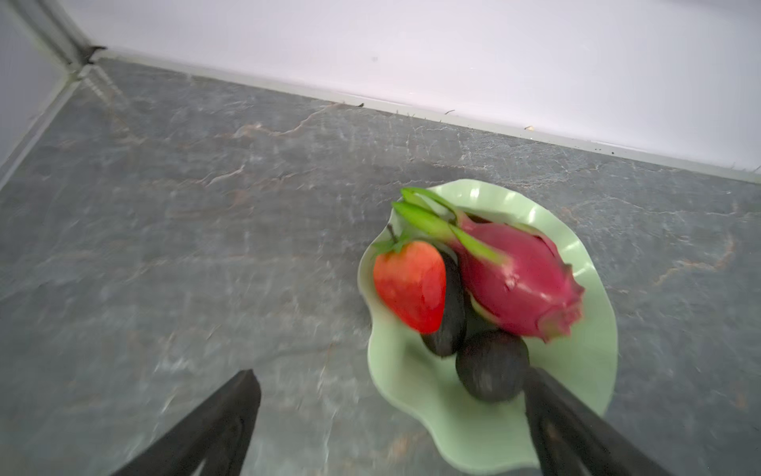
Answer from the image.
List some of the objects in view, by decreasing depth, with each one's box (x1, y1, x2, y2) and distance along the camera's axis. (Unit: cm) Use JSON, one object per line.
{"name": "dark avocado", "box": [421, 251, 467, 357], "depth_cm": 23.0}
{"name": "red dragon fruit", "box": [393, 188, 584, 342], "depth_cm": 21.3}
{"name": "green plate", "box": [358, 180, 618, 474], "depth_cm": 20.0}
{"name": "dark avocado", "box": [456, 330, 530, 402], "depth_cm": 20.0}
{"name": "red strawberry", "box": [373, 225, 446, 334], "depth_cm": 19.8}

